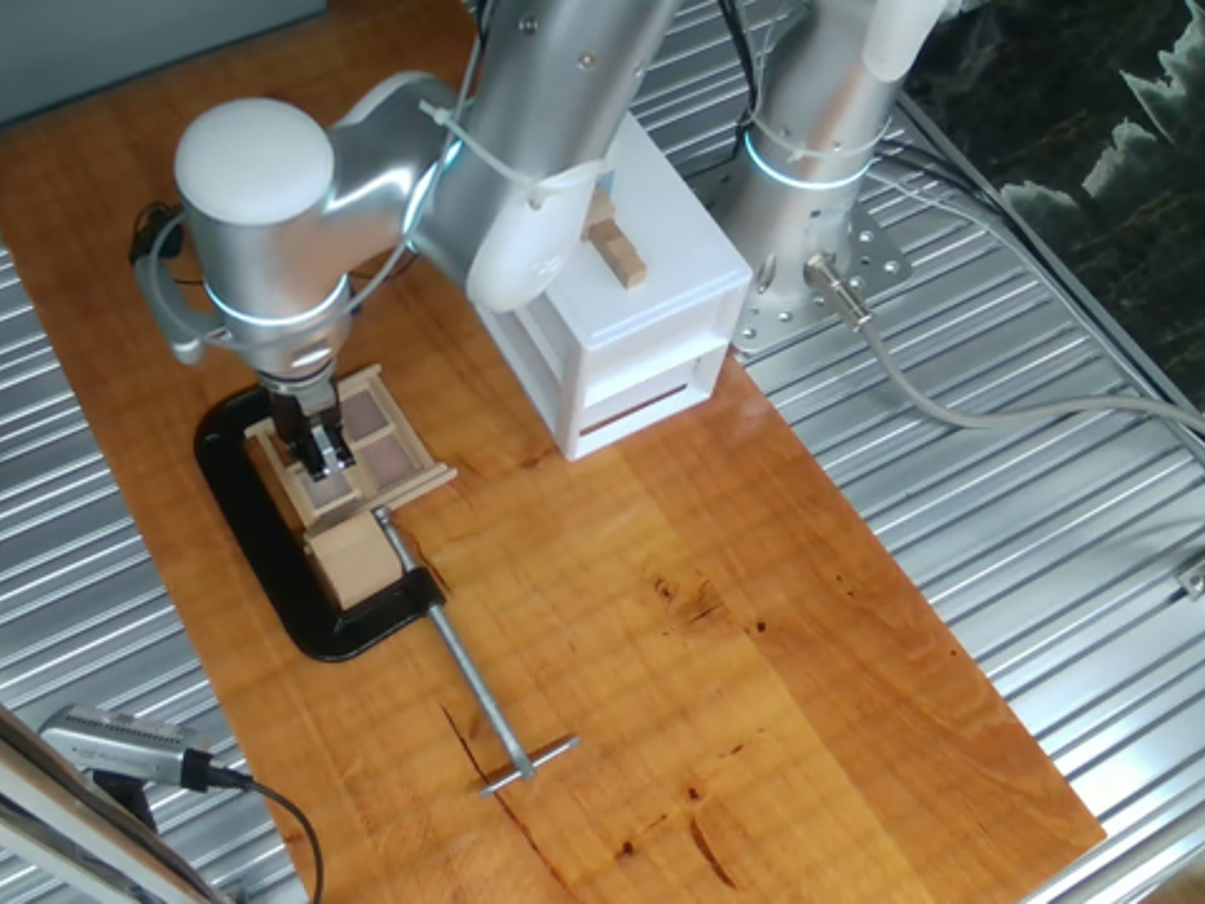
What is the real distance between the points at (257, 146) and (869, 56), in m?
0.53
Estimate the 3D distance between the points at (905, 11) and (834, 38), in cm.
6.9
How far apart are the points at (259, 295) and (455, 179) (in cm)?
15.2
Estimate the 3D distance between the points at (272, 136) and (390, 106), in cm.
10.5
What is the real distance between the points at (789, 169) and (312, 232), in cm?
52.7
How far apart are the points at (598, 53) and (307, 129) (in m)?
0.17
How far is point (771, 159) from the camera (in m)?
1.08
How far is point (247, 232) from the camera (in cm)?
70.8
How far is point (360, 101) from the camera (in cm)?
74.4
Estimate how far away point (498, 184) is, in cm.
71.5
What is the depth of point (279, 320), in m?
0.80
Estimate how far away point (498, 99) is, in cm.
69.0
